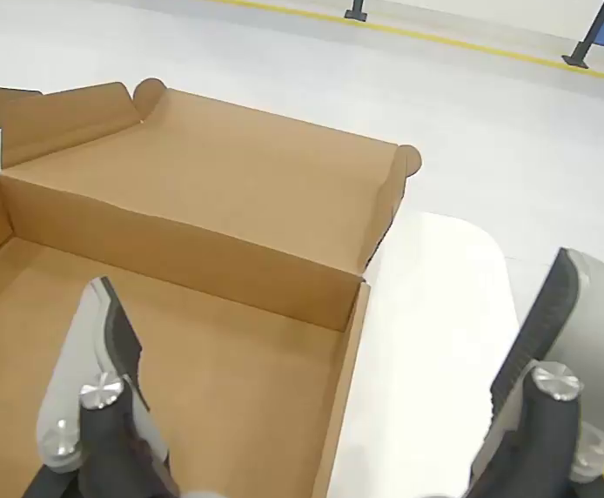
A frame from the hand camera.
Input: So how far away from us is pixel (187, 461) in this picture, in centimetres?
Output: Maybe 26.1 centimetres.
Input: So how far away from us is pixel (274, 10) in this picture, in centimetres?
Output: Maybe 270.0 centimetres.
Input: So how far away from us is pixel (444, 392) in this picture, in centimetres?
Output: Maybe 31.5 centimetres.
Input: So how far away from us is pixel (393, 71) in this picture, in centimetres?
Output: Maybe 228.8 centimetres.
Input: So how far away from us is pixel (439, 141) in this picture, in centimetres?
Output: Maybe 187.8 centimetres.
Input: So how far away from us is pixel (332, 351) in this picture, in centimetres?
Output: Maybe 32.3 centimetres.
